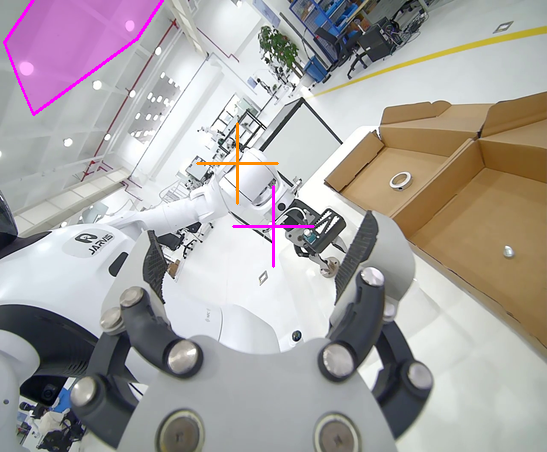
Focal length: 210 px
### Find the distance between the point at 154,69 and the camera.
~5.00 m

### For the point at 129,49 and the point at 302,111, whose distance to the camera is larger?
the point at 129,49

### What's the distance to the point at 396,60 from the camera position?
~2.56 m

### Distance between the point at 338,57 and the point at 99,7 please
~4.16 m

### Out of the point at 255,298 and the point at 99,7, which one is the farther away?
the point at 99,7

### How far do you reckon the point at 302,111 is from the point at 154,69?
~5.88 m

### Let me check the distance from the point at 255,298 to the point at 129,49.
~5.68 m

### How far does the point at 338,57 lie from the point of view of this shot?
~3.69 m

